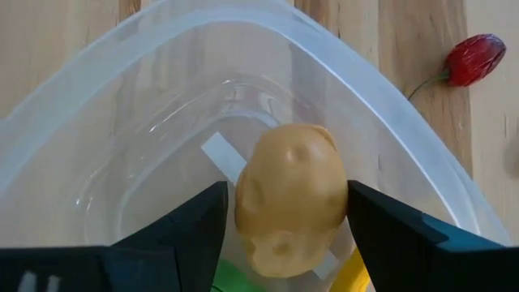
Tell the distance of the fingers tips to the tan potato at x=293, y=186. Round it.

I estimate 0.02 m.

